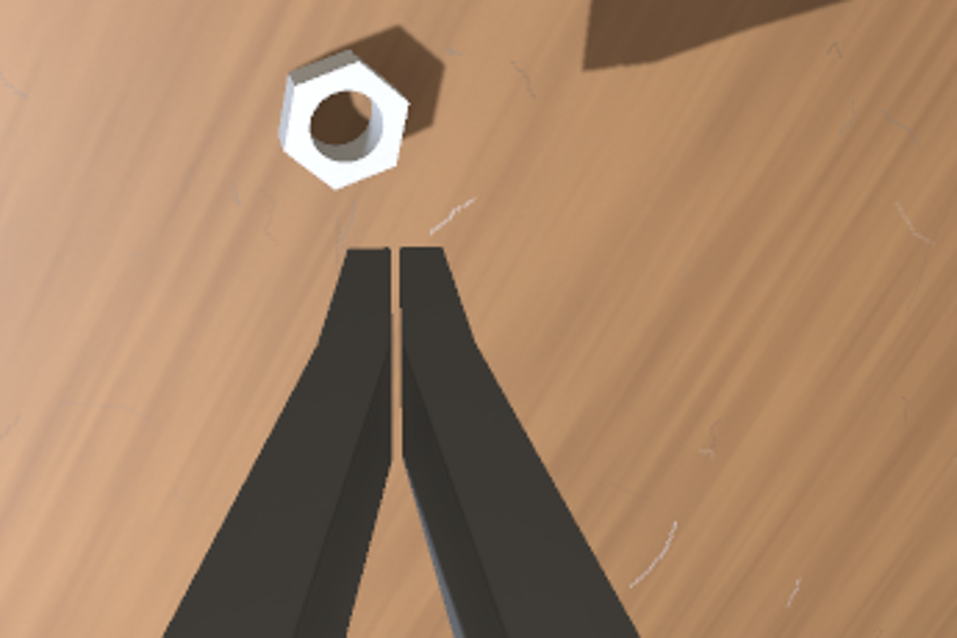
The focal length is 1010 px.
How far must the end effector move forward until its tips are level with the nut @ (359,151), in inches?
2 inches in the pointing direction.
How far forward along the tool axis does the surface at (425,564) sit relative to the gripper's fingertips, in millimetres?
42 millimetres forward.
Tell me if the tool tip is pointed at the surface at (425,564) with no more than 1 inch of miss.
no
